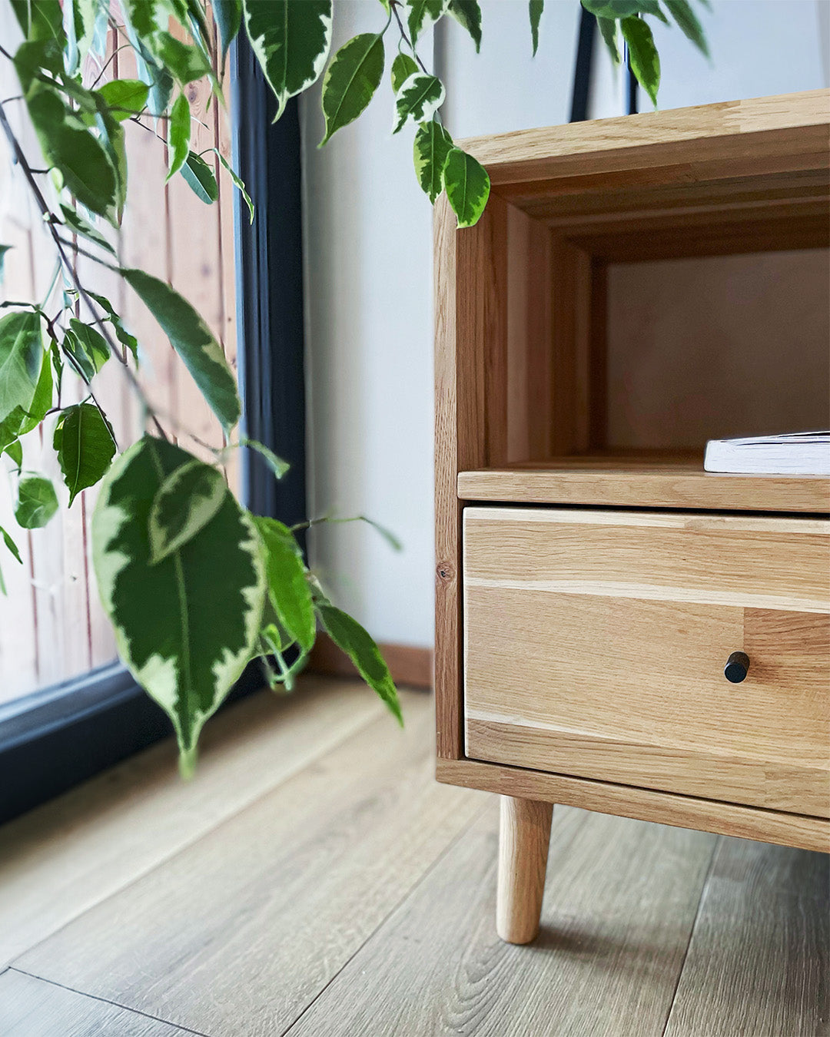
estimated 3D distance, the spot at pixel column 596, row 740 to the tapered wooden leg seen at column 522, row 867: 14 centimeters
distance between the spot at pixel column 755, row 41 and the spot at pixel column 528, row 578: 67 centimeters
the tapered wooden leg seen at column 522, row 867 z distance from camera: 95 centimeters
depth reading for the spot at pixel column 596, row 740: 89 centimeters
